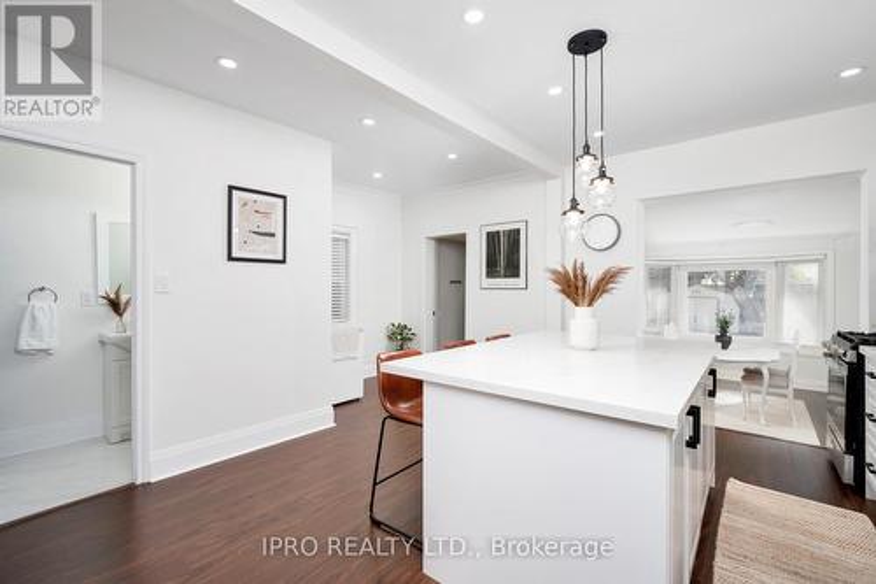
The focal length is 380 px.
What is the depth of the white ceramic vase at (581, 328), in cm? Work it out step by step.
Endpoints: (583, 306), (583, 350)
True span: about 24.2 cm
Span in pixels = 350 - 306 = 44 px
Depth = focal length * true span / span in pixels = 380 * 24.2 / 44 = 209.0 cm
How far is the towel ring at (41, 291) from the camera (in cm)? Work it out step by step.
Endpoints: (28, 294), (58, 296)
True span: about 23.9 cm
Span in pixels = sqrt((58 - 28)^2 + (296 - 294)^2) = 30 px
Depth = focal length * true span / span in pixels = 380 * 23.9 / 30 = 302.7 cm
